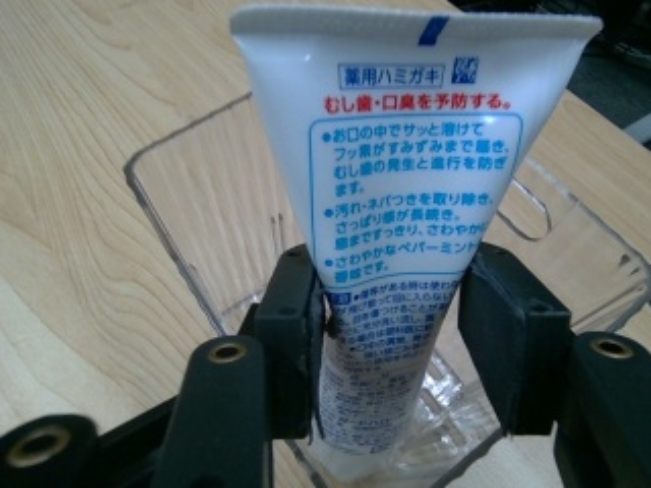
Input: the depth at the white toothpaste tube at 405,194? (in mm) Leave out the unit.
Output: 75
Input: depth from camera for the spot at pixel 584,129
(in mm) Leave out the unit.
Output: 296
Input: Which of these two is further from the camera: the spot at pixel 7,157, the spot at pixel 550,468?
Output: spot at pixel 7,157
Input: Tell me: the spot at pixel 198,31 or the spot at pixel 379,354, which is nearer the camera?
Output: spot at pixel 379,354
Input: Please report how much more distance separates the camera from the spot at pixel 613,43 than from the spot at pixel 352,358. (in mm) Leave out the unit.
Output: 1462
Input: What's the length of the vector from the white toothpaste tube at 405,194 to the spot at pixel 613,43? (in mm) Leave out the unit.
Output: 1960
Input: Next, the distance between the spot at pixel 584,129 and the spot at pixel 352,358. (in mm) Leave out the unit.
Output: 289
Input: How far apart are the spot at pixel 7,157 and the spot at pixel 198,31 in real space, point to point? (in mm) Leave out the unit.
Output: 151
